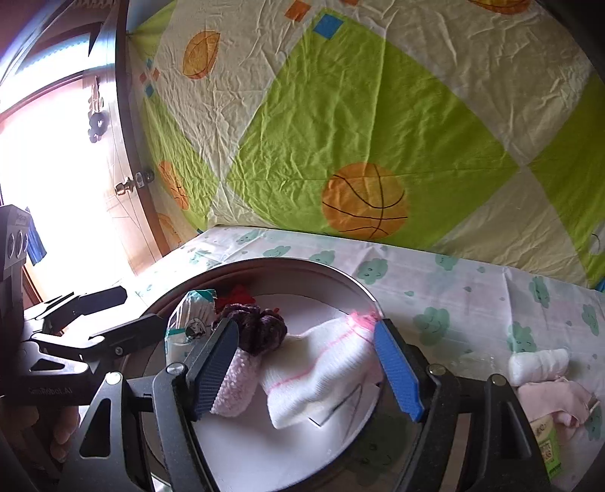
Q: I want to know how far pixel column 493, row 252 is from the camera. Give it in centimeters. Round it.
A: 29 cm.
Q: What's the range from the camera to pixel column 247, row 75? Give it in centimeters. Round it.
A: 31 cm.
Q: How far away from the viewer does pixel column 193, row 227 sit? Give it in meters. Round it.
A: 0.72 m.
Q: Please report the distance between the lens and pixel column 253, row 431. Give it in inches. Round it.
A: 6 in.
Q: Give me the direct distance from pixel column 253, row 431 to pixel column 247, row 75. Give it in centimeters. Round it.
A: 50 cm.
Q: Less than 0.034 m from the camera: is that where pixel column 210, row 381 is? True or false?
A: False.
